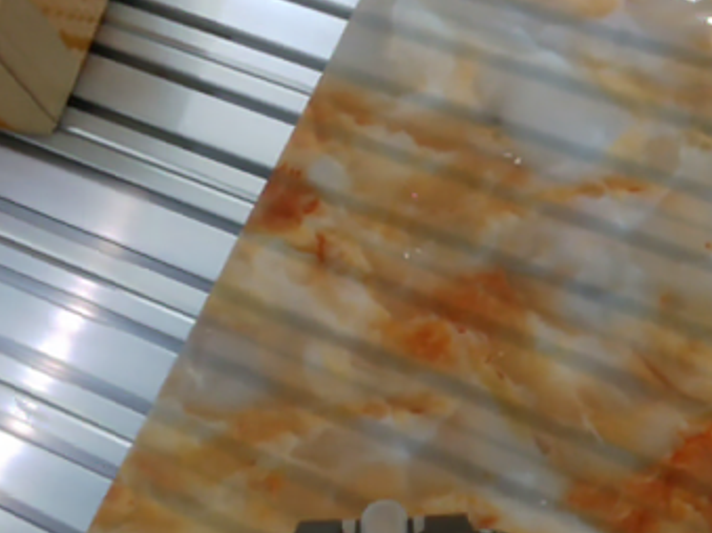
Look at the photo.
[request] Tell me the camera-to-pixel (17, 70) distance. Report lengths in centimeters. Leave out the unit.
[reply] 56
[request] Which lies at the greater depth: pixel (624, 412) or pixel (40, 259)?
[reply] pixel (40, 259)
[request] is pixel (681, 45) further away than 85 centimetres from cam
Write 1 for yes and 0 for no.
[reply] 0
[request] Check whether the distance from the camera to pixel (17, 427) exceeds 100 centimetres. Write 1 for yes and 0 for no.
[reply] 0
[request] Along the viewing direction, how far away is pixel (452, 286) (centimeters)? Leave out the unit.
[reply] 56
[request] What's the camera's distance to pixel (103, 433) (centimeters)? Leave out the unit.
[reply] 56
